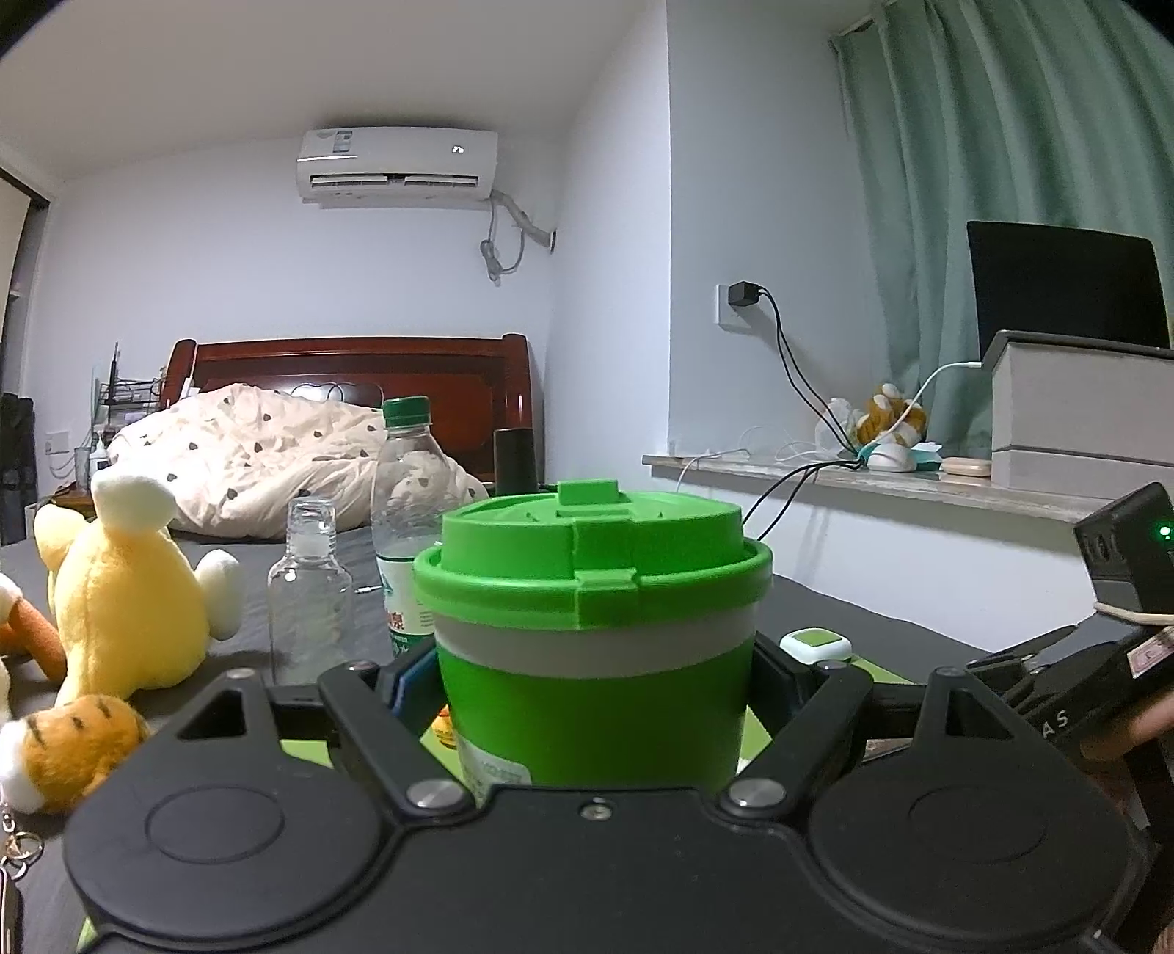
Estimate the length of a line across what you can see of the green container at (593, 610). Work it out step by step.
Physical span ≈ 6.1 cm
Opposite edges: (436, 642), (753, 633)
Span in pixels = √((753 - 436)² + (642 - 633)²) = 317 px
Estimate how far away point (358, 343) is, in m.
1.832
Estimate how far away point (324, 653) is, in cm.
31.9
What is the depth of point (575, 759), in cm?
9.0
